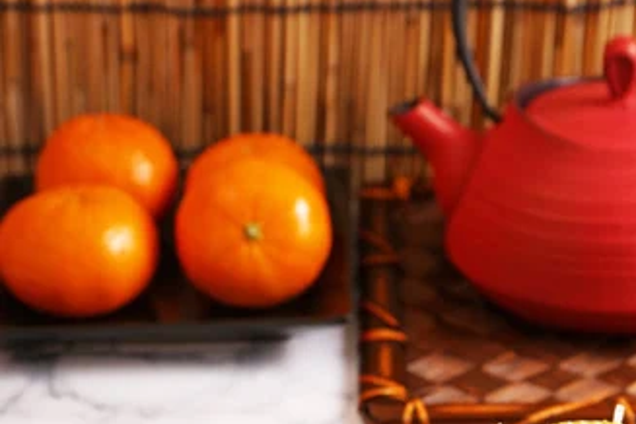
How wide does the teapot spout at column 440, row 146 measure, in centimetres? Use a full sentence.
The teapot spout at column 440, row 146 is approximately 2.5 centimetres in width.
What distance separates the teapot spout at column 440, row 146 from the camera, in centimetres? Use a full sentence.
The camera sees the teapot spout at column 440, row 146 at a depth of 102.7 centimetres.
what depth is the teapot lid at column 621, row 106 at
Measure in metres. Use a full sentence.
Seen from the camera, the teapot lid at column 621, row 106 lies at a depth of 0.987 metres.
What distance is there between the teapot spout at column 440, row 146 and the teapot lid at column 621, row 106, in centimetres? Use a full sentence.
The straight-line distance between the teapot spout at column 440, row 146 and the teapot lid at column 621, row 106 is 8.6 centimetres.
